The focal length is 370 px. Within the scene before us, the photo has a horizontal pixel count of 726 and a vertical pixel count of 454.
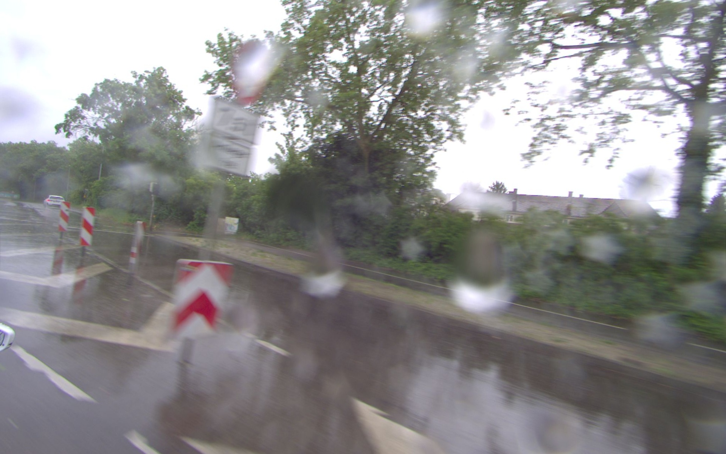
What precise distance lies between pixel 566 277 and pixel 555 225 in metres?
1.62

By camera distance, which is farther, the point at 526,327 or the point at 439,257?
the point at 439,257

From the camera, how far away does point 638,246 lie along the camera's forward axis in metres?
10.6

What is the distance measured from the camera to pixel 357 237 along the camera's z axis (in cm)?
1977

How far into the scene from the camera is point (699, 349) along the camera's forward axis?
295 inches

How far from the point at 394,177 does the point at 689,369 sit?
1621cm

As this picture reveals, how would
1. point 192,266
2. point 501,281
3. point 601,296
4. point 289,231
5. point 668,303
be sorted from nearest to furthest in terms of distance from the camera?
point 192,266 → point 668,303 → point 601,296 → point 501,281 → point 289,231

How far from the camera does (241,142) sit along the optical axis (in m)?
3.74

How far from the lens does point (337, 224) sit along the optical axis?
67.8ft

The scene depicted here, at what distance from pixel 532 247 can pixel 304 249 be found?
13.2m

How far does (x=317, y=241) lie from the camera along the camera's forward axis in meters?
22.6

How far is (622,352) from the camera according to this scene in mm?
6550

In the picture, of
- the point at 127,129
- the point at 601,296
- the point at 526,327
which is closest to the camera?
the point at 526,327

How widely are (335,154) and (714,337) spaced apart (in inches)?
659

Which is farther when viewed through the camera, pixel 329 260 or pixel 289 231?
pixel 289 231

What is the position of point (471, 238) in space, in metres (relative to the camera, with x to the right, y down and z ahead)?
(4.03, 0.04, 14.08)

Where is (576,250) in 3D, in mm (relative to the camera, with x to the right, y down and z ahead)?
(6431, 387, 11340)

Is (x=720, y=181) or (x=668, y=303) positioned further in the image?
(x=720, y=181)

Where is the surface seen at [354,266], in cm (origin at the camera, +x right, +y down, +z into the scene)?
(-46, 124, 1621)

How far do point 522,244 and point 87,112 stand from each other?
3550 centimetres

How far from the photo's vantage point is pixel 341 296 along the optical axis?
32.3ft

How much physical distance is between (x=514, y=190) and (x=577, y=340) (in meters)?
52.6

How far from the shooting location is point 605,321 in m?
10.4
